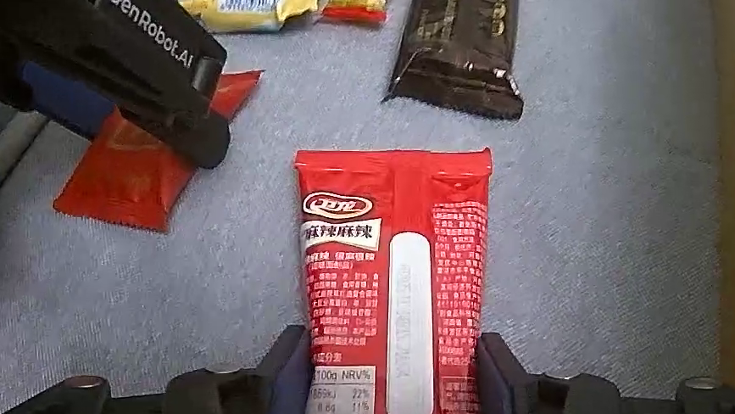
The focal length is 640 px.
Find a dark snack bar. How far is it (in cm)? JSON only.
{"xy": [453, 61], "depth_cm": 23.8}
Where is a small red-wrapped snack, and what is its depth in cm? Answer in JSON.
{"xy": [129, 180], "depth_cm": 21.3}
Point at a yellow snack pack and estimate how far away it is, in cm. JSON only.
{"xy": [232, 0], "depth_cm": 26.7}
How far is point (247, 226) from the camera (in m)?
0.210
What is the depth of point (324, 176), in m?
0.185
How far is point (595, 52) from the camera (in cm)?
25.6
